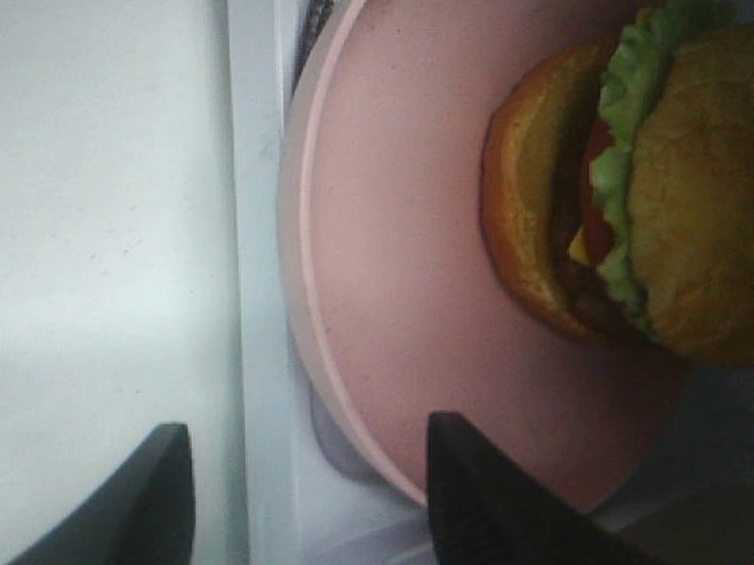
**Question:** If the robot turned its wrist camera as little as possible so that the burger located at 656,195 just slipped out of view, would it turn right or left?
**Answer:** left

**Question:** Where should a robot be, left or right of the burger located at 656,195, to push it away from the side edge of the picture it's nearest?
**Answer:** right

